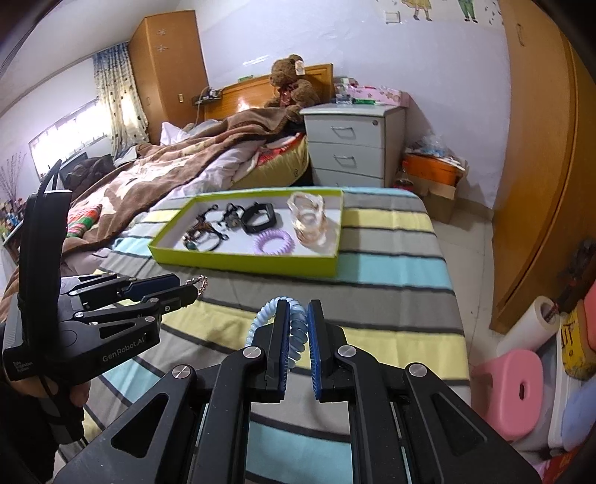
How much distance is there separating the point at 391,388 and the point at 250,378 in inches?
1.91

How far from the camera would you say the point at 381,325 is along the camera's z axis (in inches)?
7.69

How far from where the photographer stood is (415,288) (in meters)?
0.219

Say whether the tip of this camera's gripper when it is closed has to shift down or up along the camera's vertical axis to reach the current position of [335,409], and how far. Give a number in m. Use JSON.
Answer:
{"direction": "down", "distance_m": 0.087}

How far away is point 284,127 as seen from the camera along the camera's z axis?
1077mm

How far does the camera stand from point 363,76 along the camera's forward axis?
40.39 inches

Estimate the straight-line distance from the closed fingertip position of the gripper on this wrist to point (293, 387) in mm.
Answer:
85

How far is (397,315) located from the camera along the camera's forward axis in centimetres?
20.0

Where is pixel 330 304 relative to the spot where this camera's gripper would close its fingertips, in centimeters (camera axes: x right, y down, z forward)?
(3.3, 1.8, 9.5)

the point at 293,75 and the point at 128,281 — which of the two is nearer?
the point at 128,281

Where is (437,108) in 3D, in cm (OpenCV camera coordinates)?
(76.8, -76.8, 89.5)

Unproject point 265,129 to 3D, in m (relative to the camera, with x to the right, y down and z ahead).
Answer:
(-0.157, -0.612, 1.045)

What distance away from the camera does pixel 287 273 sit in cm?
25.9

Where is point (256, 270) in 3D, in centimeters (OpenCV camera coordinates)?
(-4.7, 2.4, 26.5)

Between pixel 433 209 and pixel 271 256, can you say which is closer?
pixel 271 256

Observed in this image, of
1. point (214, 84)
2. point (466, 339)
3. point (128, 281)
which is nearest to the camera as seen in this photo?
point (128, 281)

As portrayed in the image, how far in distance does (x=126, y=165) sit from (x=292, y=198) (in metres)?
1.992

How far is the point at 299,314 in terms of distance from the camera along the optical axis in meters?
0.123

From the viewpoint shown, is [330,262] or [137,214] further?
[137,214]

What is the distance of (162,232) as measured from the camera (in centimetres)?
32.9

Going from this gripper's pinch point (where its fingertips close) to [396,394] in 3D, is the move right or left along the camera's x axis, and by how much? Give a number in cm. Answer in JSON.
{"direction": "right", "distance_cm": 3.4}

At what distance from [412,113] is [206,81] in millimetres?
1993

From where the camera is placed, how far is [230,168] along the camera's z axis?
825 millimetres

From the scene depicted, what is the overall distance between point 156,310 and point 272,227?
0.224 m

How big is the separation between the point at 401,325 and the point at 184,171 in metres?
1.008

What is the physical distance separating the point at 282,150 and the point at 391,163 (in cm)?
52.3

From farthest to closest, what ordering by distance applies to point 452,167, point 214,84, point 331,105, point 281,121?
point 214,84
point 281,121
point 331,105
point 452,167
